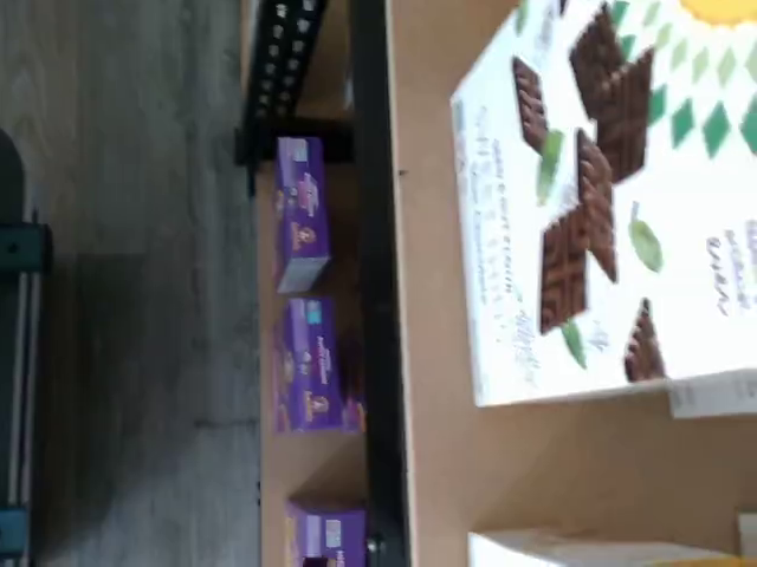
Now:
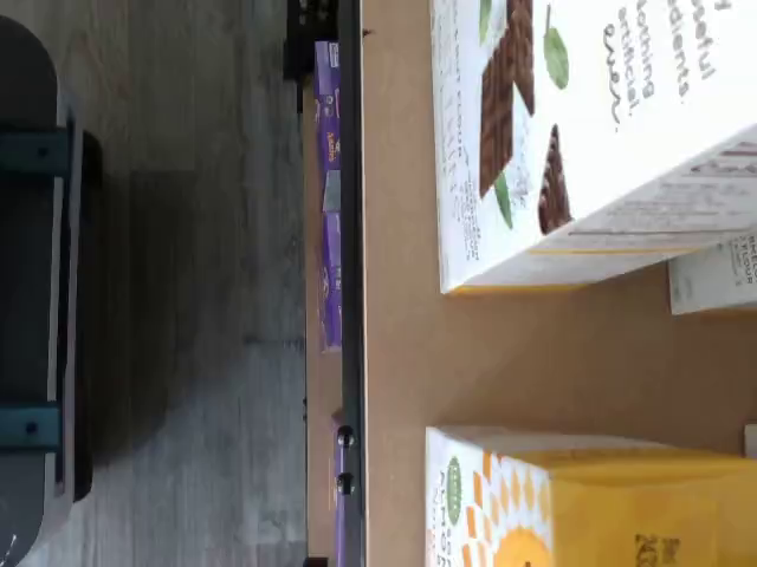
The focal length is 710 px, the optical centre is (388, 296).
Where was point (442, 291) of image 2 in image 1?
[479, 404]
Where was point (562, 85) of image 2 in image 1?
[654, 268]
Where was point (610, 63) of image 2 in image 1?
[716, 267]
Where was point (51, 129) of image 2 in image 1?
[19, 224]
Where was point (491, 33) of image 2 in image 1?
[555, 202]
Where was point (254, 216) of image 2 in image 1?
[205, 298]
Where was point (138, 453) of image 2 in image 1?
[82, 546]
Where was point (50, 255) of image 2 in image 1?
[15, 349]
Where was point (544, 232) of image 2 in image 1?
[631, 380]
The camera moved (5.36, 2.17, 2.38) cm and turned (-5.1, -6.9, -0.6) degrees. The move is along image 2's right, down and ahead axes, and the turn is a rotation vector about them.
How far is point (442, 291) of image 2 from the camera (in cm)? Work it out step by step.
Match in image 1: (479, 404)
Lens distortion: small
Corrected for the turn = (479, 404) rotated by (5.1, 6.9, 0.6) degrees = (566, 343)
Shift in x = 566 − 442 = 124 px
Pixels from centre = 566 − 388 = 178 px
Depth = (focal length × move right − pixels from centre × move ahead) / shift = (710 × 5.36 − 178 × 2.38) / 124 = (3805.6 − 423.64) / 124 = 3381.96 / 124 = 27.3 cm
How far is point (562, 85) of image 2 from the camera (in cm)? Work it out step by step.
Match in image 1: (654, 268)
Lens distortion: small
Corrected for the turn = (654, 268) rotated by (5.1, 6.9, 0.6) degrees = (760, 204)
Shift in x = 760 − 562 = 198 px
Pixels from centre = 760 − 388 = 372 px
Depth = (focal length × move right − pixels from centre × move ahead) / shift = (710 × 5.36 − 372 × 2.38) / 198 = (3805.6 − 885.36) / 198 = 2920.24 / 198 = 14.7 cm
